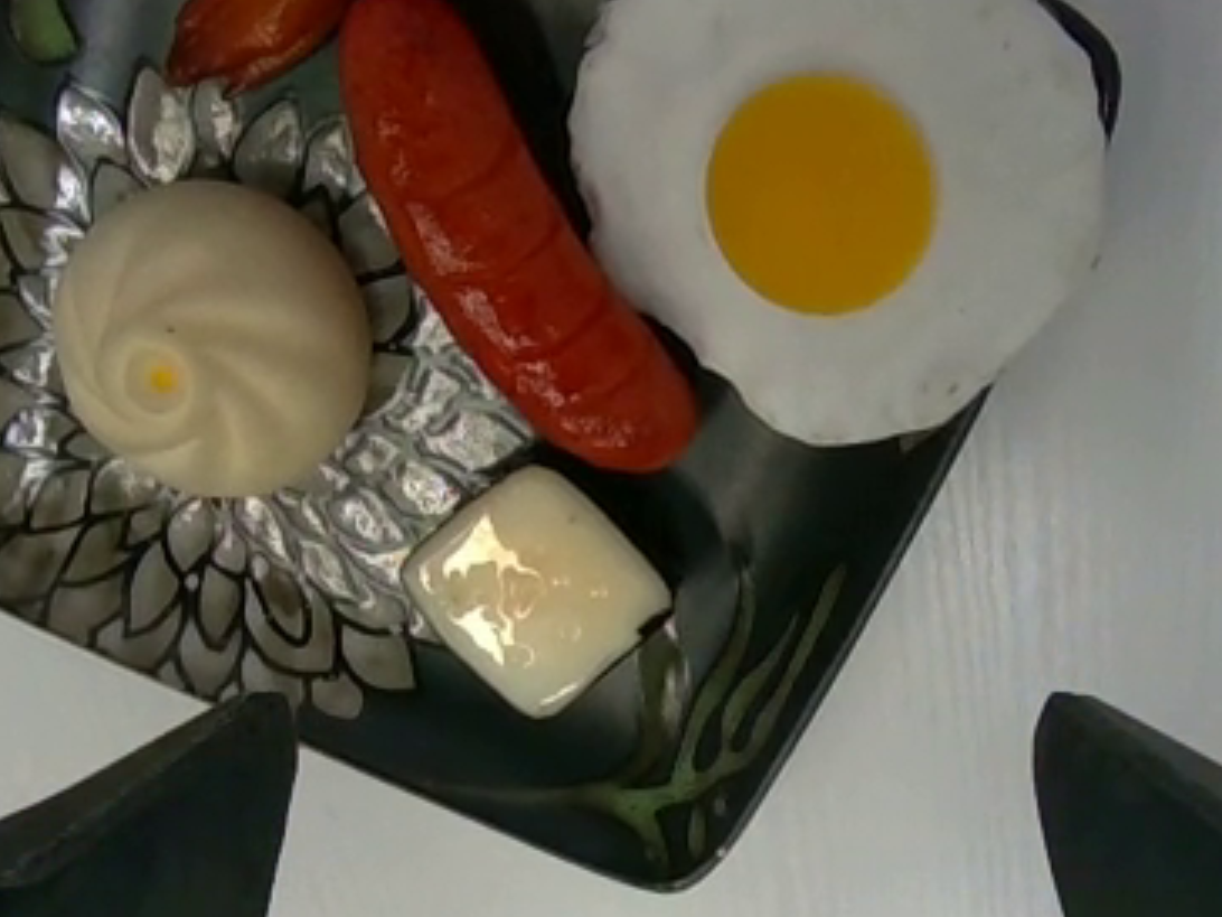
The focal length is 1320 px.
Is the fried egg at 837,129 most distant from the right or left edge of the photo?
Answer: Left
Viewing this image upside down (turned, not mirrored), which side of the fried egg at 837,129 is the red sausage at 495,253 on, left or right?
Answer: Right
